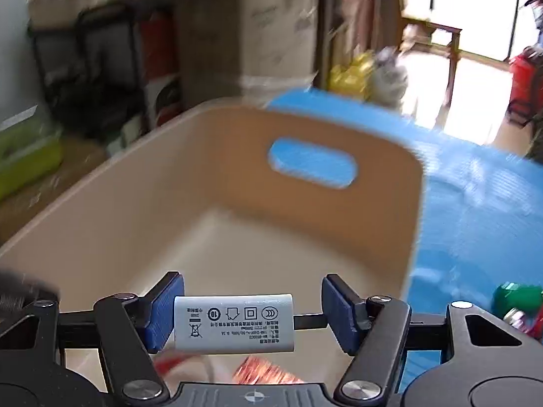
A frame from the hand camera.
Nudge the white charger a little rightward in the picture: are the green bottle seen at (519, 296) and the white charger then closer together or further apart?
[A] further apart
[B] closer together
-> [B] closer together
Considering only the green bottle seen at (519, 296) and the white charger, is the white charger in the background or the foreground?
[A] the foreground
[B] the background
-> [A] the foreground
Which thirds line could the green bottle seen at (519, 296) reach without crossing the centre of the frame: right or left?
[A] left
[B] right
-> [B] right
